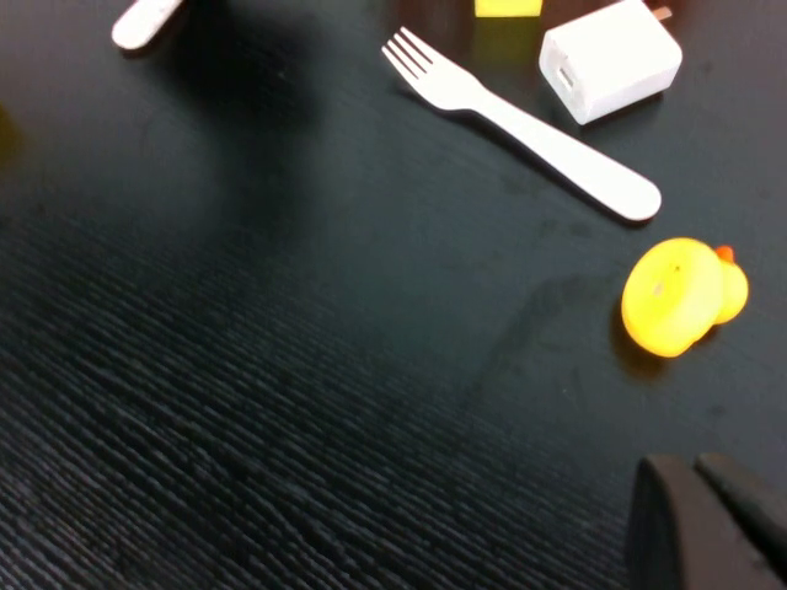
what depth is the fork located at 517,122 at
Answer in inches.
Roughly 14.6 inches.

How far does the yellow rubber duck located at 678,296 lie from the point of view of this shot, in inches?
Roughly 11.9 inches from the viewpoint.

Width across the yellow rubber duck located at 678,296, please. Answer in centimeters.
Somewhere near 4.0 centimeters.

